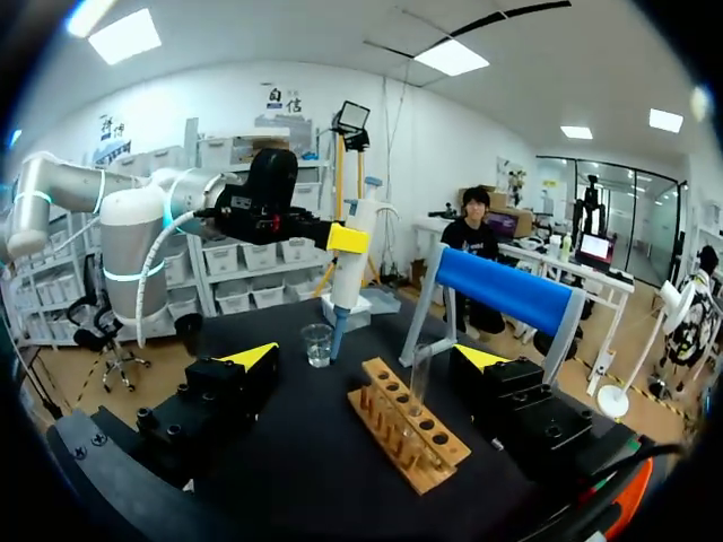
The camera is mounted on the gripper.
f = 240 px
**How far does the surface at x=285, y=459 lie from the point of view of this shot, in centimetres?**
26.4 centimetres

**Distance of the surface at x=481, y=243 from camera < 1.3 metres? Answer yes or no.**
No

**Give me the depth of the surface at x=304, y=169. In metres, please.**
2.159 metres

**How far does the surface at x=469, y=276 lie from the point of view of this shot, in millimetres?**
384 millimetres

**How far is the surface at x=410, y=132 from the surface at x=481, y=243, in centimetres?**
183.7 centimetres

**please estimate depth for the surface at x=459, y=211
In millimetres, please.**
3363 millimetres

